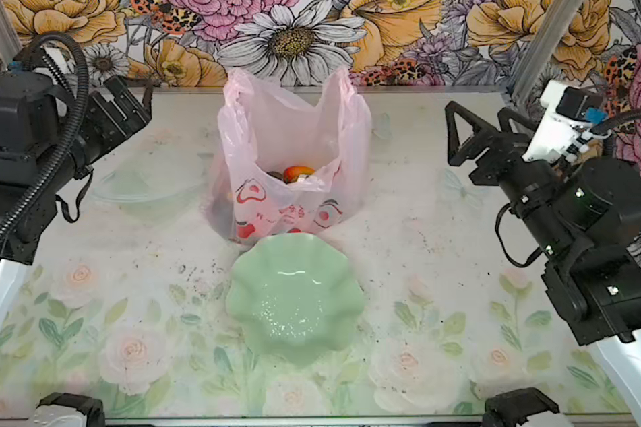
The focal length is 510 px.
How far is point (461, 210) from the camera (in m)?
1.035
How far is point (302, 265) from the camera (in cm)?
92.9
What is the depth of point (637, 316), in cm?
46.9
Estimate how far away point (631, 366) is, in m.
0.452
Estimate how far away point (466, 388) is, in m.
0.819
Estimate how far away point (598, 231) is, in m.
0.477
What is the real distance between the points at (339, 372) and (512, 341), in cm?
30.1
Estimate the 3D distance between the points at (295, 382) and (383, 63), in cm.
75.4
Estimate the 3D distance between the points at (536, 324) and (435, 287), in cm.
17.1
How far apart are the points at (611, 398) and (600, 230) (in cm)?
51.9
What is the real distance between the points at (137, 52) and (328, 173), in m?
0.610
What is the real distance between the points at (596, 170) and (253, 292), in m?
0.579
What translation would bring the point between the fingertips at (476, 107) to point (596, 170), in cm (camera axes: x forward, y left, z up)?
-17.8, -3.5, -7.0
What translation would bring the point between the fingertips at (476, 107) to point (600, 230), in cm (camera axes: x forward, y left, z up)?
-18.4, -3.5, -12.5
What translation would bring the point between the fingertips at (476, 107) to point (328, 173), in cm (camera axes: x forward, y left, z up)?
15.0, 17.0, -9.6
